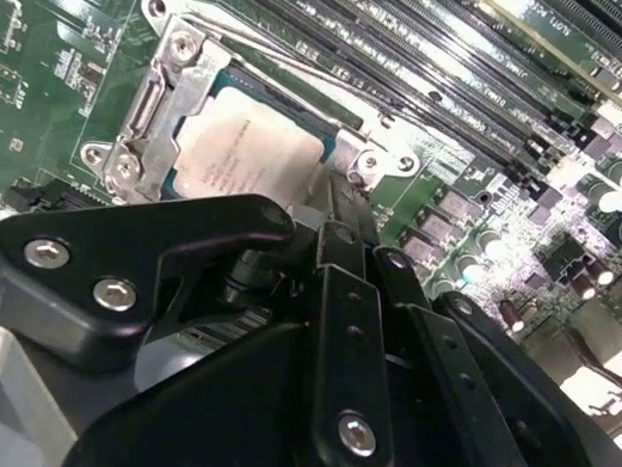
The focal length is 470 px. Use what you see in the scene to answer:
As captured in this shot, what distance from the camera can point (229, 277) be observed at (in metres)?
0.106

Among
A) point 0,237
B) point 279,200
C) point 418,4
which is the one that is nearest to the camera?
point 0,237

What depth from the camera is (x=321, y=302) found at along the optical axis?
8.7 cm

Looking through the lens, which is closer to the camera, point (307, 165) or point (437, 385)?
point (437, 385)

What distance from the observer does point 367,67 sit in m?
0.150

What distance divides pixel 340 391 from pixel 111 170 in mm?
131

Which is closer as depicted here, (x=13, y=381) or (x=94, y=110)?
(x=13, y=381)

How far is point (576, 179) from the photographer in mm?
148

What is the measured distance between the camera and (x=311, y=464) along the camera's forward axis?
6.0 centimetres

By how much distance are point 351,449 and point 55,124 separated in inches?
6.03

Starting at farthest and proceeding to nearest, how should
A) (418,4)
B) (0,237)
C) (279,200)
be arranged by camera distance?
(279,200) → (418,4) → (0,237)

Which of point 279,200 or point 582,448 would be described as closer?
point 582,448

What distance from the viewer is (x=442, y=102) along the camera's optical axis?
0.155m

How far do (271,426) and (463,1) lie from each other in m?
0.132

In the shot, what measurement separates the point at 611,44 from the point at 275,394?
0.474 feet

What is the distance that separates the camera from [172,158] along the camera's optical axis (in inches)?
6.29

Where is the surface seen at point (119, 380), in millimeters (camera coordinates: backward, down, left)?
(-70, 22, 28)

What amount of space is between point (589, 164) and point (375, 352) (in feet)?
0.355

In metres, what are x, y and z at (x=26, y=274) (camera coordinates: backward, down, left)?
(-0.065, 0.006, 0.040)

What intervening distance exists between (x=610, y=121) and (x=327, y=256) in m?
0.096

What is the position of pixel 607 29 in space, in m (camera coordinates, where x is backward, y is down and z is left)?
(-0.137, -0.060, -0.087)

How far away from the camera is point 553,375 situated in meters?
0.180

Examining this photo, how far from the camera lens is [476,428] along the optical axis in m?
0.074
